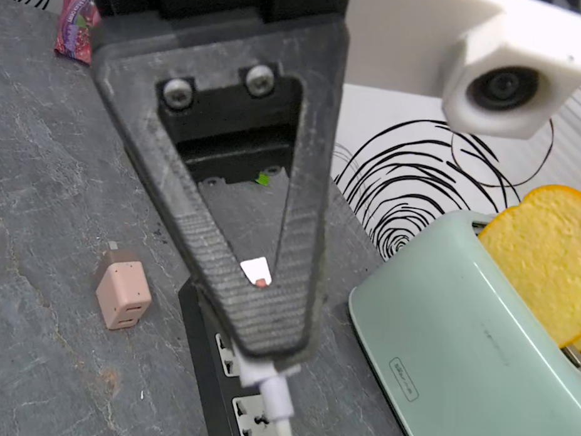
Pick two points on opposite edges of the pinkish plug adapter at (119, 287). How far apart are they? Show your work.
Actual size ≈ 4.2 cm
Edge pixels: (96, 294), (147, 281)
Apparent size = √((147 − 96)² + (294 − 281)²) = 53 px
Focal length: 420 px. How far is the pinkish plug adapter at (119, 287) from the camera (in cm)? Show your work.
Depth = focal length × actual size / apparent size = 420 × 4.2 / 53 = 33.3 cm
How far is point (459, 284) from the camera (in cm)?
37.0
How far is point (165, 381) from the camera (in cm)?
32.4
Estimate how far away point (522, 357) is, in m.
0.330
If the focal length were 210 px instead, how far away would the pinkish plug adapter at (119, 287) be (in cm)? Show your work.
Depth = focal length × actual size / apparent size = 210 × 4.2 / 53 = 16.6 cm
